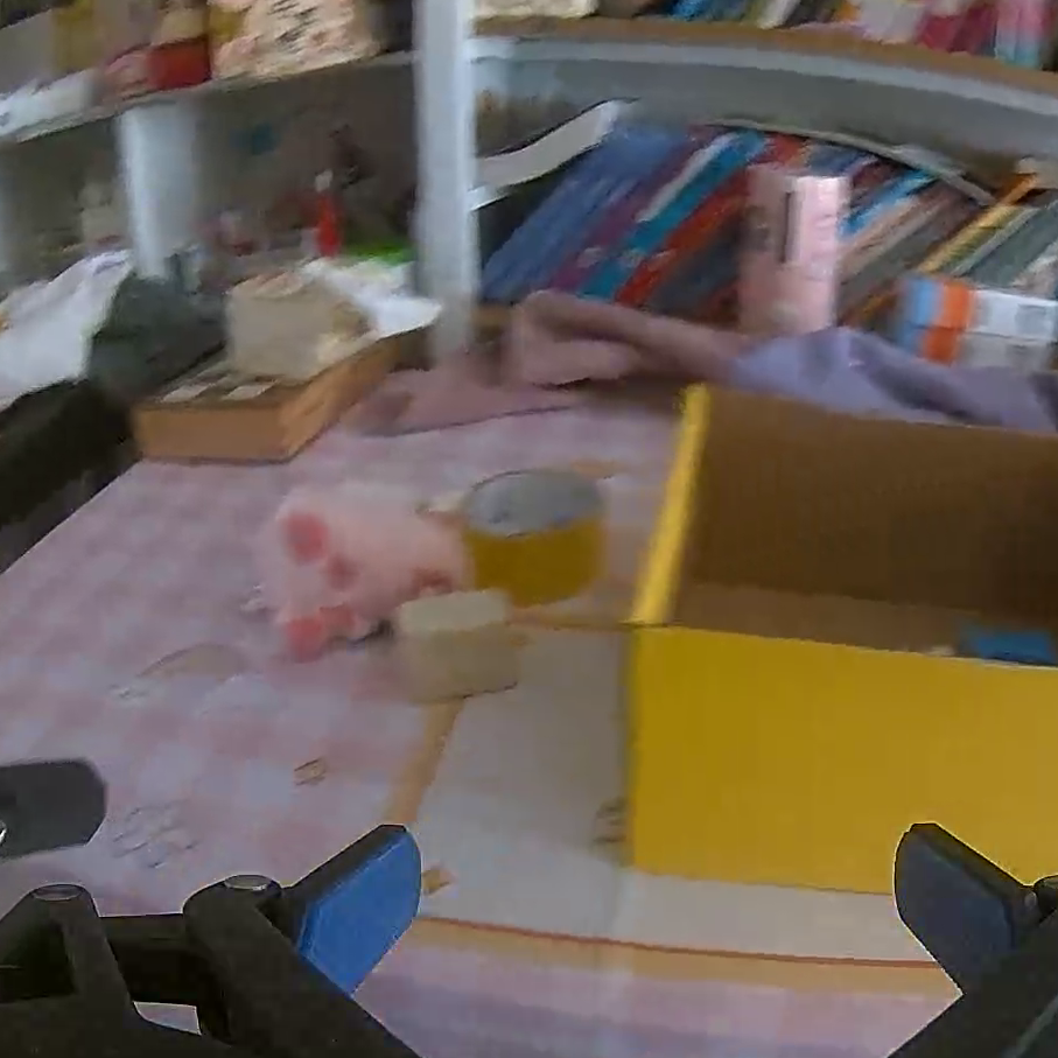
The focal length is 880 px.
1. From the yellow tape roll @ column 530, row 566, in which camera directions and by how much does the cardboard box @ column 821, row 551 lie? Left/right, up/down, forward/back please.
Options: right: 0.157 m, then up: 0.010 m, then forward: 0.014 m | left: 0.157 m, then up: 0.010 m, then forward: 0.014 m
right: 0.157 m, then up: 0.010 m, then forward: 0.014 m
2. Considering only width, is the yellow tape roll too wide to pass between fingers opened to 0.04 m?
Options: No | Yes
Yes
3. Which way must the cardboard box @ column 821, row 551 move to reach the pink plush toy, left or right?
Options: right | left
left
